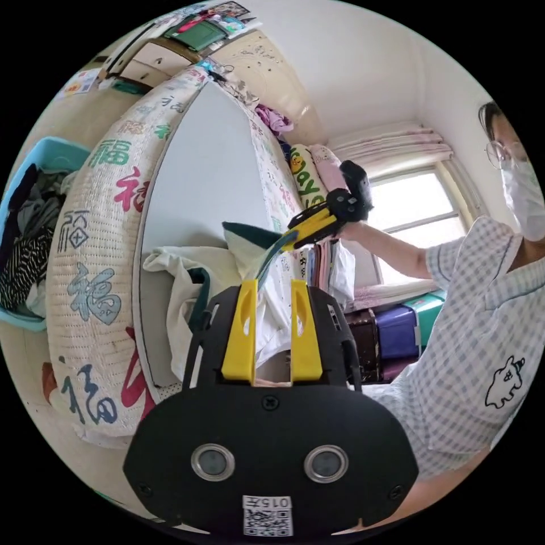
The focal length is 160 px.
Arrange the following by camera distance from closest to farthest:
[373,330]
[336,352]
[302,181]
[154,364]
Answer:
[336,352]
[154,364]
[373,330]
[302,181]

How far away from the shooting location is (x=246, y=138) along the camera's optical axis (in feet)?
2.074

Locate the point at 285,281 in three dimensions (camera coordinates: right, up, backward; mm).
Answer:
(41, -15, -596)

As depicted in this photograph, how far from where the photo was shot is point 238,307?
92mm

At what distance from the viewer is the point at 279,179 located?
35.77 inches

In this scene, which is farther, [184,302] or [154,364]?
[184,302]

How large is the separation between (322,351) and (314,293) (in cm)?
4.2

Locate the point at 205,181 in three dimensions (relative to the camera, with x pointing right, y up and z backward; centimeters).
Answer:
(-17.0, 23.4, -32.5)

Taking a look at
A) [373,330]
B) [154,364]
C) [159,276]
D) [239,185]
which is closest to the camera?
[154,364]

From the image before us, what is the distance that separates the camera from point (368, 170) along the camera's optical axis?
1.412m

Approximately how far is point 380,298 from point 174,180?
1.638 meters

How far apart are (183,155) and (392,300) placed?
1.685 meters

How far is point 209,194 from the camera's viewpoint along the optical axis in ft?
1.082

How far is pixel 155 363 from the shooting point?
0.154 meters

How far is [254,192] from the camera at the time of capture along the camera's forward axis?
535mm

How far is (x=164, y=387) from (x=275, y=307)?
32.6 cm

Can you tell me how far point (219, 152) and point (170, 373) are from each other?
584mm

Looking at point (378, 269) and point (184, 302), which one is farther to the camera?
point (378, 269)

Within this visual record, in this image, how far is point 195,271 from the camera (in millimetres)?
218

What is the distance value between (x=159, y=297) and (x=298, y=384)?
0.709 ft

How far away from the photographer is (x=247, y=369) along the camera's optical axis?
0.062m

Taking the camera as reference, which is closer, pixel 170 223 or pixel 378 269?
pixel 170 223

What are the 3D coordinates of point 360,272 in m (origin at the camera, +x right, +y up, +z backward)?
(0.890, 0.053, -1.521)
